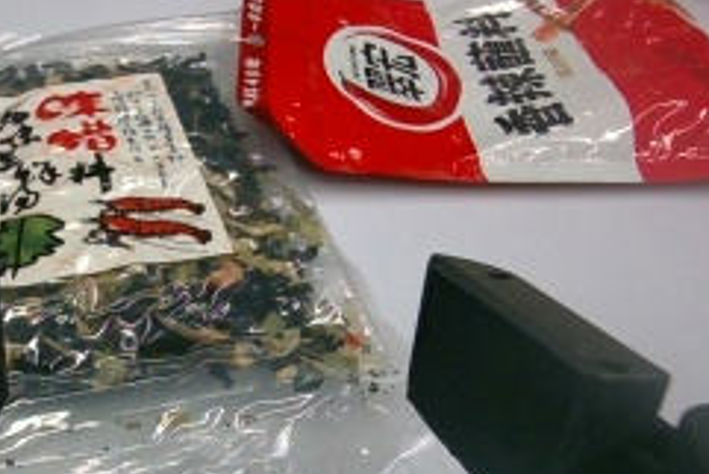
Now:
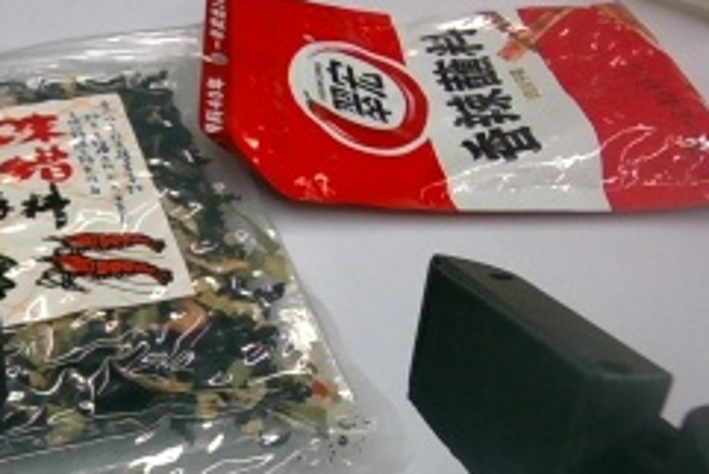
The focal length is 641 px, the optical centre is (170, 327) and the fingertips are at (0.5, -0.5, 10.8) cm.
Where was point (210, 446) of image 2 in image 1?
[246, 388]
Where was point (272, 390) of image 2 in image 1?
[305, 339]
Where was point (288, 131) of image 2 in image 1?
[323, 108]
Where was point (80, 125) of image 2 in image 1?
[124, 101]
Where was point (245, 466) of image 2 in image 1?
[280, 407]
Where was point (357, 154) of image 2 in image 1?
[390, 130]
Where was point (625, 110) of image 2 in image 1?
[659, 86]
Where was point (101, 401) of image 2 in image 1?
[143, 347]
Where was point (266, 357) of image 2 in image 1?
[299, 308]
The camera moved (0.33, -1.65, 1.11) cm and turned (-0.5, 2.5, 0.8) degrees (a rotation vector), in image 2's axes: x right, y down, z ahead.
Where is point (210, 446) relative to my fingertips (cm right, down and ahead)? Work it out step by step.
In image 1: (246, 388)
Lens distortion: small
Corrected for the turn = (246, 388) rotated by (0.5, -2.5, -0.8) degrees = (219, 381)
Shift in y = 381 - 446 = -65 px
Pixels from centre = 381 - 327 = 54 px
Depth = (focal length · move down - pixels from centre · move ahead) / shift = (641 · (-1.65) - 54 · 1.11) / (-65) = (-1057.65 - 59.94) / (-65) = -1117.59 / (-65) = 17.2 cm
Right of the camera = (x - centre x) · depth / focal length = (210 - 170) · 17.2 / 641 = 1.1 cm
Down from the camera = (y - centre y) · depth / focal length = (446 - 327) · 17.2 / 641 = 3.2 cm
From the fingertips = (right, down, depth) - fingertips = (1.1, 3.2, 17.2) - (0.5, -0.5, 10.8) = (0.6, 3.7, 6.4) cm
Between the fingers? no
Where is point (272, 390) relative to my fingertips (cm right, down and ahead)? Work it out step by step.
In image 1: (305, 339)
Lens distortion: small
Corrected for the turn = (305, 339) rotated by (0.5, -2.5, -0.8) degrees = (276, 332)
Shift in y = 332 - 390 = -58 px
Pixels from centre = 332 - 327 = 5 px
Depth = (focal length · move down - pixels from centre · move ahead) / shift = (641 · (-1.65) - 5 · 1.11) / (-58) = (-1057.65 - 5.55) / (-58) = -1063.2 / (-58) = 18.3 cm
Right of the camera = (x - centre x) · depth / focal length = (272 - 170) · 18.3 / 641 = 2.9 cm
Down from the camera = (y - centre y) · depth / focal length = (390 - 327) · 18.3 / 641 = 1.8 cm
From the fingertips = (right, down, depth) - fingertips = (2.9, 1.8, 18.3) - (0.5, -0.5, 10.8) = (2.4, 2.3, 7.5) cm
Between the fingers? no
